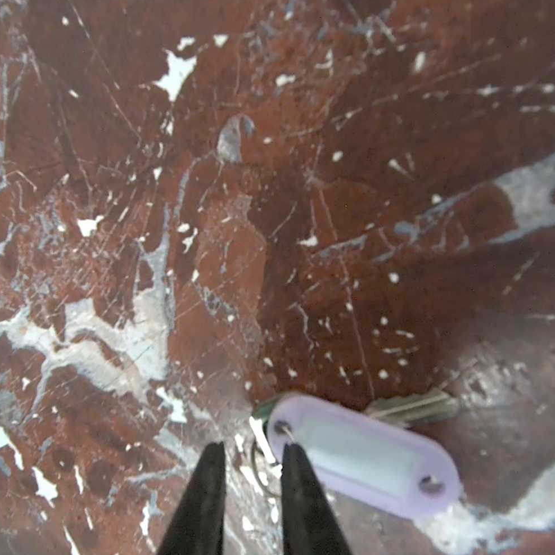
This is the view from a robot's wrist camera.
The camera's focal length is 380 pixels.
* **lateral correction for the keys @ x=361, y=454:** right by 30 mm
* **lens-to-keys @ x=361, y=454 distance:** 97 mm
